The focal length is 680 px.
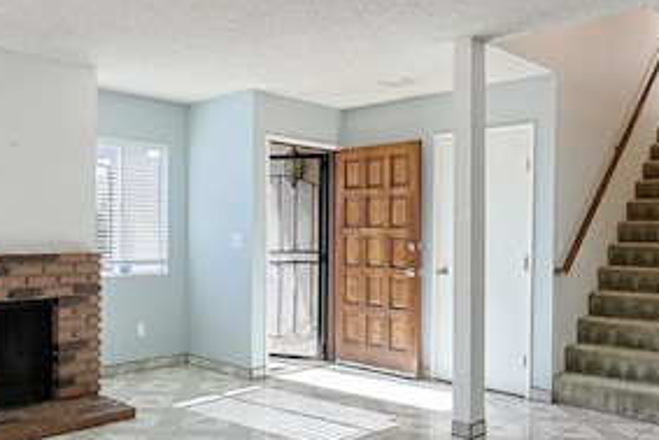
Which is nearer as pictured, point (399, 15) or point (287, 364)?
point (399, 15)

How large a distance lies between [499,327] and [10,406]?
12.1 feet

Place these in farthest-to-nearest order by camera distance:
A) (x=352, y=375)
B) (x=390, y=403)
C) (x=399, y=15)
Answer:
(x=352, y=375), (x=390, y=403), (x=399, y=15)

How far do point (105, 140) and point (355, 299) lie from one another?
2.67m

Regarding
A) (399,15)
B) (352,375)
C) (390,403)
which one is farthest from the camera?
(352,375)

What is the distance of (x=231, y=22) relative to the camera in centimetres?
395

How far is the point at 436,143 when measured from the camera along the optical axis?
238 inches

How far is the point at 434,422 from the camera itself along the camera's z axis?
15.4 feet

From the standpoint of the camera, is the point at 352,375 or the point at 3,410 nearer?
the point at 3,410

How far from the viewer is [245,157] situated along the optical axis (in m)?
5.89

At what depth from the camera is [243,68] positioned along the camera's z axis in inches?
199

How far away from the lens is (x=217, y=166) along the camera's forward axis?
6124mm

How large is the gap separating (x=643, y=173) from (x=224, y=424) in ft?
15.8

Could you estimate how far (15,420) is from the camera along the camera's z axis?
4.14m

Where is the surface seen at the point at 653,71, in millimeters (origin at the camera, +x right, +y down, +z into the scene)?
(3151, -1462, 7139)

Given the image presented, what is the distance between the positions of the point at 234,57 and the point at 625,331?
12.0 feet

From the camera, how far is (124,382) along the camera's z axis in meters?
5.54

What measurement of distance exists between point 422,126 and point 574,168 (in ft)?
4.25

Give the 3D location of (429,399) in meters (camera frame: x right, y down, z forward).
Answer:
(0.74, 1.38, 5.33)

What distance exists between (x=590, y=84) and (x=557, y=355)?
2.24 m

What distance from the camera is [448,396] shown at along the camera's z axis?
17.8ft

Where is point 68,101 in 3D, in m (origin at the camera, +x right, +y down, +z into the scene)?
(-1.89, -0.85, 4.79)

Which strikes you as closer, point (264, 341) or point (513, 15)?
point (513, 15)
